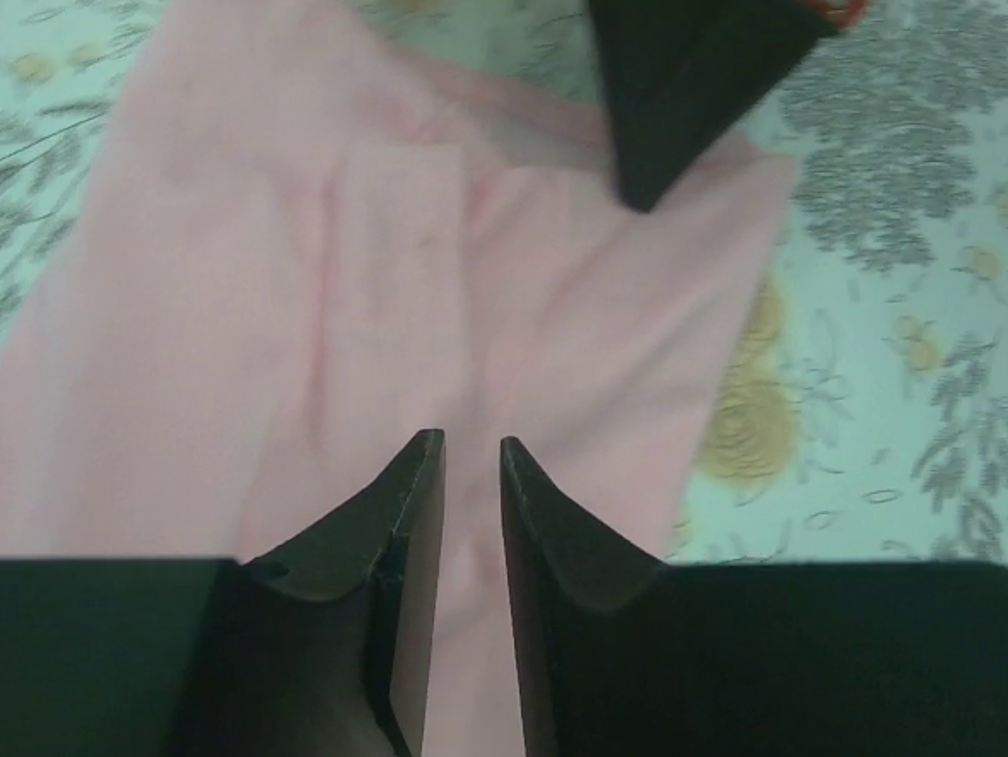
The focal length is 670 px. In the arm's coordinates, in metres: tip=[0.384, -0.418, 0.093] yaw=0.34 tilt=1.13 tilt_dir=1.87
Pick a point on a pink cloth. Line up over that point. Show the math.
Pink cloth: at (337, 250)
Going straight down, the gripper lands at: (451, 479)
Gap right in the image ~ -0.041 m
Gap up in the image ~ 0.078 m
Image right, in the arm's axes = (cos(yaw), sin(yaw)) = (cos(0.34), sin(0.34)) = (0.943, 0.333)
Image up, in the arm's axes = (-sin(yaw), cos(yaw)) = (-0.333, 0.943)
Move = gap right * image right + gap up * image up = -0.041 * (0.943, 0.333) + 0.078 * (-0.333, 0.943) = (-0.065, 0.060) m
Target = tip + move = (0.384, -0.418) + (-0.065, 0.060) = (0.319, -0.358) m
Distance to move = sqrt((-0.065)**2 + 0.060**2) = 0.088 m
Lined up to begin with (within 0.02 m)? 0.088 >= 0.02, so no
